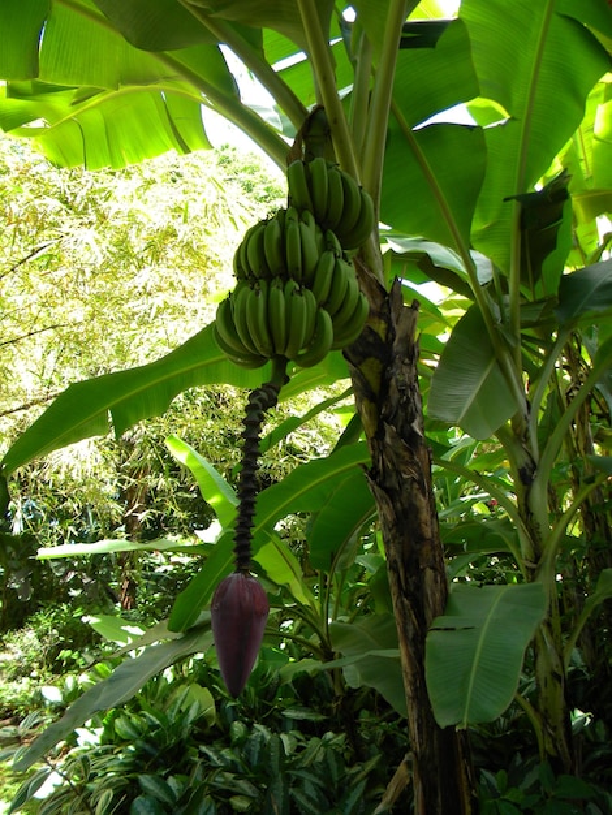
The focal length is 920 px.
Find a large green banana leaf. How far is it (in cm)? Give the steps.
Location: (481, 650)
Edge pixels: (443, 727), (512, 586)
Size in pixels = √((512 - 443)² + (727 - 586)²) = 157 px
Real size ≈ 39.0 cm
Depth = focal length · real size / size in pixels = 920 · 39.0 / 157 = 228.5 cm
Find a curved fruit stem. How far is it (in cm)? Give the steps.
Location: (250, 461)
Edge pixels: (237, 570), (276, 357)
Size in pixels = √((276 - 237)² + (570 - 357)²) = 217 px
Real size ≈ 38.1 cm
Depth = focal length · real size / size in pixels = 920 · 38.1 / 217 = 161.5 cm
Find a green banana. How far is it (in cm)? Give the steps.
Location: (278, 315)
Edge pixels: (276, 277), (279, 354)
Size in pixels = √((279 - 276)² + (354 - 277)²) = 77 px
Real size ≈ 15.3 cm
Depth = focal length · real size / size in pixels = 920 · 15.3 / 77 = 182.8 cm
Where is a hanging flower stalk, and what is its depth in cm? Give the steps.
Location: (242, 585)
Edge pixels: (232, 694), (284, 361)
Size in pixels = √((284 - 232)² + (694 - 361)²) = 337 px
Real size ≈ 59.9 cm
Depth = focal length · real size / size in pixels = 920 · 59.9 / 337 = 163.5 cm
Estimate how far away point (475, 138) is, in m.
3.114
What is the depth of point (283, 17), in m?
2.433
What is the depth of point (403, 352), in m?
2.380
